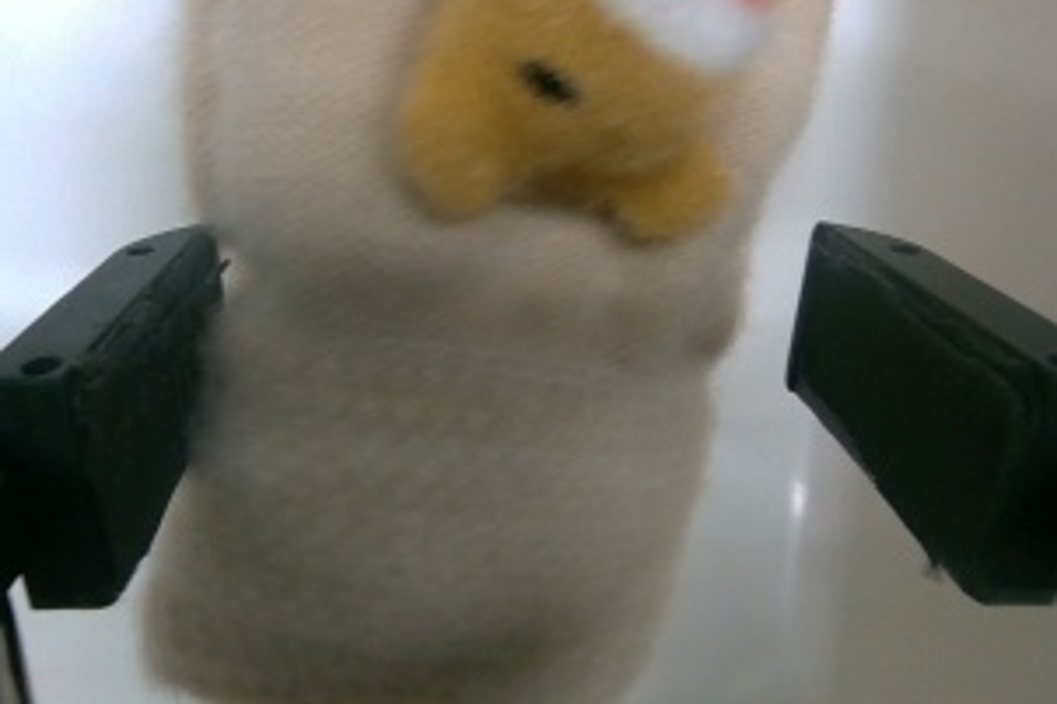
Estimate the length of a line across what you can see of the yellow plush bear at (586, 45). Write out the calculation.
Real span ≈ 3.0 cm
Opposite edges: (427, 27), (744, 63)
Apparent span = sqrt((744 - 427)^2 + (63 - 27)^2) = 319 px
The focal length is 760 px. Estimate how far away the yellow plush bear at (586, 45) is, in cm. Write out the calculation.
Distance from the camera = focal length * real span / apparent span = 760 * 3.0 / 319 = 7.1 cm
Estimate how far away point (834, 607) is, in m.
0.149
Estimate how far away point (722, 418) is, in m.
0.141
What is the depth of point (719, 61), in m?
0.071
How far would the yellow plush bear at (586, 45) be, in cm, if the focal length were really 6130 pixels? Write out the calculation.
Distance from the camera = focal length * real span / apparent span = 6130 * 3.0 / 319 = 57.6 cm
